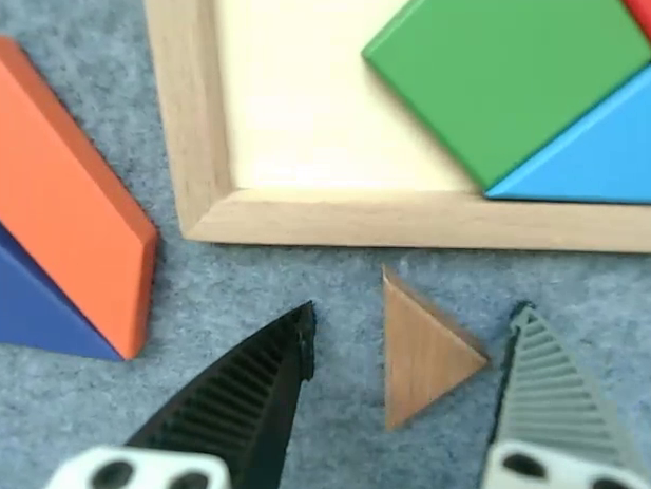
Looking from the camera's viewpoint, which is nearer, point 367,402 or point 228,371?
point 228,371

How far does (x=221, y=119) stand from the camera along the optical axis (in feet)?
0.31

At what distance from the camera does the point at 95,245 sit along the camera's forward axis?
104 millimetres

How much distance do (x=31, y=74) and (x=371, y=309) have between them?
0.09 metres

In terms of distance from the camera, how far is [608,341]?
0.12 metres

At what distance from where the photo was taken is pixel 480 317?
0.383 ft

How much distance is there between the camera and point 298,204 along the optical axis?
10.0 cm

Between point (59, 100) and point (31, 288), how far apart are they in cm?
4.3

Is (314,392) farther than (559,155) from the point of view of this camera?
Yes

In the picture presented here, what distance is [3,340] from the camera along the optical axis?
0.12 m

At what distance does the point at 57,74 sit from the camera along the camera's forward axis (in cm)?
9.8

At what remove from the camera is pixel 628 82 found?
0.279ft

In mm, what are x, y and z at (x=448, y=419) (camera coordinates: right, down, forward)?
(34, 48, 131)

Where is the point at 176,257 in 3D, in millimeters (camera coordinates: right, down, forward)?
(-35, 3, 114)

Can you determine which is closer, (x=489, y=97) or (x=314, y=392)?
(x=489, y=97)

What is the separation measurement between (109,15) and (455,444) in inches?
5.29

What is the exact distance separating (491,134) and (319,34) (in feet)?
0.12

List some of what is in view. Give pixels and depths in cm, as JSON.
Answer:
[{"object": "light blue triangle", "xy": [605, 152], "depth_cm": 8.9}, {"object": "green square", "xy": [510, 78], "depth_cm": 8.5}, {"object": "small brown triangle", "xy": [421, 354], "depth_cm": 11.6}]
